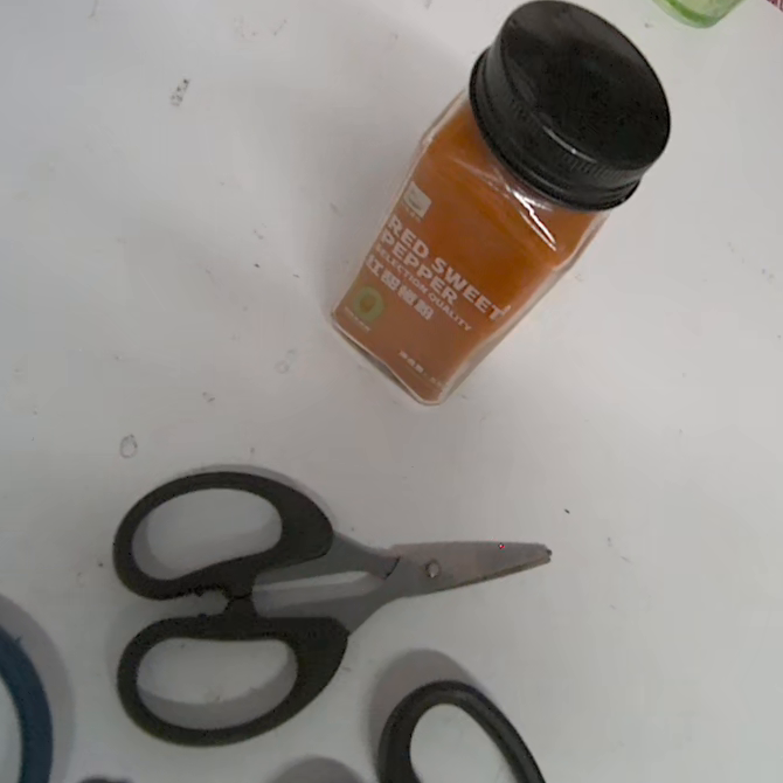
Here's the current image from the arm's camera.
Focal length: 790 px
Tell me the width of the orange spice bottle at [541, 146] in the real world.
4.2 cm

I'd like the real length of the orange spice bottle at [541, 146], please.
10.6 cm

